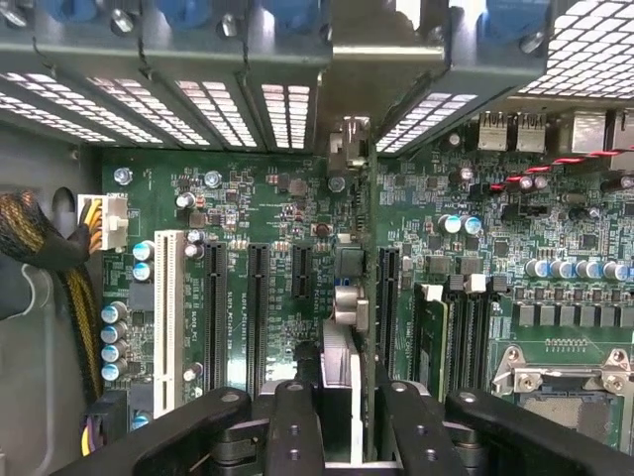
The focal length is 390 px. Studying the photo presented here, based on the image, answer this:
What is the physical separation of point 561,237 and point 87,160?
0.231m

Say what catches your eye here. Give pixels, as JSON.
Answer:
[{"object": "gpu", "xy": [343, 366]}]

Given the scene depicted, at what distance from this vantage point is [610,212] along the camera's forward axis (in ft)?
0.635

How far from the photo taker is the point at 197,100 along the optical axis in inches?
4.10

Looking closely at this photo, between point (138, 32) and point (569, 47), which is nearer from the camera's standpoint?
point (138, 32)

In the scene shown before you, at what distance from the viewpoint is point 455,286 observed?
0.173 m

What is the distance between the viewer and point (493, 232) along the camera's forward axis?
0.191 metres

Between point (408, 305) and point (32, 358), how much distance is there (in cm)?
16.1

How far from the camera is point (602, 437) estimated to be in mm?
199

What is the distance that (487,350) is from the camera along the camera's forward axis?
0.192 meters

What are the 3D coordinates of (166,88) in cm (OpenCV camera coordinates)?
(-3.6, -3.7, 9.4)

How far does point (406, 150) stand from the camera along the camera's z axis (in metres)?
0.171

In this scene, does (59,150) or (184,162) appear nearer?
(59,150)

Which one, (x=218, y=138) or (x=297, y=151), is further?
(x=297, y=151)

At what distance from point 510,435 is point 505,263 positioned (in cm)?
12.2

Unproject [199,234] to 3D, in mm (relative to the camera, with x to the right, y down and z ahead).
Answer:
(-53, -4, 177)

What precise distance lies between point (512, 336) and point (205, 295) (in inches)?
6.02

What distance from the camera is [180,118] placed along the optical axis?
0.124m
